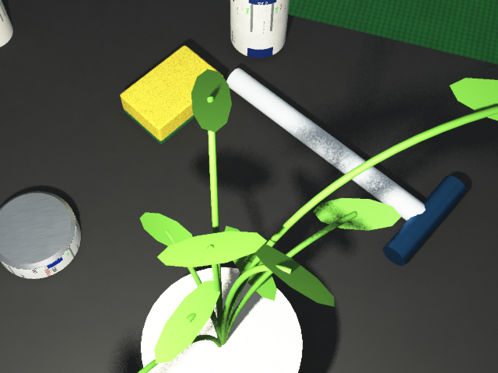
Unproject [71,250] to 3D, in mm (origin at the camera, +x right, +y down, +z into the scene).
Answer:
(-176, 64, 715)

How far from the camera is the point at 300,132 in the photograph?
78.2 centimetres

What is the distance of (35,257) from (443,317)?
0.40 meters

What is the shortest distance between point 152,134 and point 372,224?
1.265ft

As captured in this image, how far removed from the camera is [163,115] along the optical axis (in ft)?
2.54

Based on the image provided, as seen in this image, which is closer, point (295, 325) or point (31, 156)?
point (295, 325)

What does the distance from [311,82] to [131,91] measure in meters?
0.21

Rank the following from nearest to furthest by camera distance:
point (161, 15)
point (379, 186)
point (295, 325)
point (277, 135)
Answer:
point (295, 325), point (379, 186), point (277, 135), point (161, 15)

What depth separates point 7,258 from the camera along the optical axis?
0.69 m

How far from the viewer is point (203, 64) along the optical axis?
806 millimetres

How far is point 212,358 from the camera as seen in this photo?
570 mm

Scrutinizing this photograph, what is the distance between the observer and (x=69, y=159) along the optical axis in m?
0.79

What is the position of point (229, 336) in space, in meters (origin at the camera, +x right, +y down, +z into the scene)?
(-0.015, 0.121, 0.578)

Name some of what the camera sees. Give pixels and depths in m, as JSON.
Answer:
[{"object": "sponge", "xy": [165, 95], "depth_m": 0.787}]

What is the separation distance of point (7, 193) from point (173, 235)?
33.4 cm

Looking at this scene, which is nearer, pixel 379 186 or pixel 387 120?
pixel 379 186

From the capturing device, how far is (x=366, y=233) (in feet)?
2.46

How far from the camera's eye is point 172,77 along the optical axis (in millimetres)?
798
